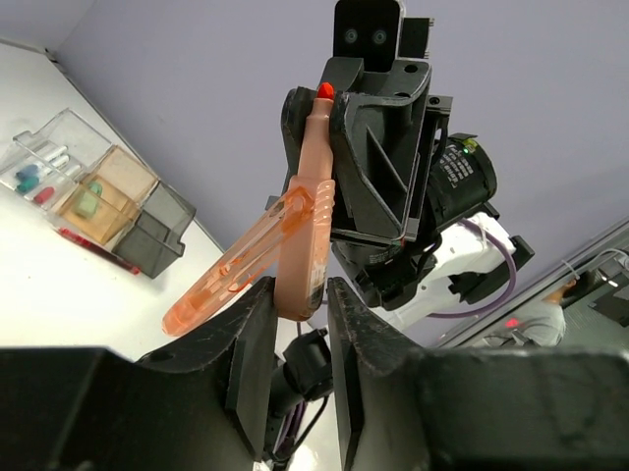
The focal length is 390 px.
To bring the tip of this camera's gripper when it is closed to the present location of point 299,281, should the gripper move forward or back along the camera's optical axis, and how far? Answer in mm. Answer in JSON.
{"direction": "back", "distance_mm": 27}

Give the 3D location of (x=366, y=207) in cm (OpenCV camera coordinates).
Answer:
(2.0, -1.3, 15.5)

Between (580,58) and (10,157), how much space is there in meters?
0.89

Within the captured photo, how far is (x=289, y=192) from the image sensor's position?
12.2 cm

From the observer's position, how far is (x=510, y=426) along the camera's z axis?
0.03 meters

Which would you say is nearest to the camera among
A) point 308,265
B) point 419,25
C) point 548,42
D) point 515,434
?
point 515,434

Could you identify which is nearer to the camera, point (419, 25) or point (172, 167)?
point (419, 25)

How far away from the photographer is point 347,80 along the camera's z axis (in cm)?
20.2

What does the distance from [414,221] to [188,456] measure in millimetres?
161

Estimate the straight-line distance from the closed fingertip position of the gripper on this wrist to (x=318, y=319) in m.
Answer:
0.75

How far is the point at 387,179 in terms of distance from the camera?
0.17 m

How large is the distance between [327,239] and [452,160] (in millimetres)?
180

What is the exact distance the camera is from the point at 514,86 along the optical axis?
694 millimetres

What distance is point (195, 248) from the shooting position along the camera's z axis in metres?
0.73

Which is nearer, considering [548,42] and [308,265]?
[308,265]

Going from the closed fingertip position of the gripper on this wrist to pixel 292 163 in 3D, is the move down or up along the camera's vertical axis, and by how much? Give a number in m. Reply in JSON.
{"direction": "up", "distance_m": 0.043}

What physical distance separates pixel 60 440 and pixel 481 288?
1.682 feet

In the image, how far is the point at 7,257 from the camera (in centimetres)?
41.1

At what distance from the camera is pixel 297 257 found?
4.84 inches

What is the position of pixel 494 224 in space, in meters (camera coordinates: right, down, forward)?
(0.218, -0.021, 0.471)

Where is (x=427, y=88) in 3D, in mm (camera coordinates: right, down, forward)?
(59, -82, 205)

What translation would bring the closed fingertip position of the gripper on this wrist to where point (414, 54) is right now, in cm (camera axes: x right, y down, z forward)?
(6.7, -13.3, 9.0)

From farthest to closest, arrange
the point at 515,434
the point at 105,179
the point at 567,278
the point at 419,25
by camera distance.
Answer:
1. the point at 567,278
2. the point at 105,179
3. the point at 419,25
4. the point at 515,434

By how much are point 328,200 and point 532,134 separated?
729 mm

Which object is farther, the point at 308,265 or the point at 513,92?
the point at 513,92

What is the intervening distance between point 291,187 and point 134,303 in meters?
0.47

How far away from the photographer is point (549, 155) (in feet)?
2.34
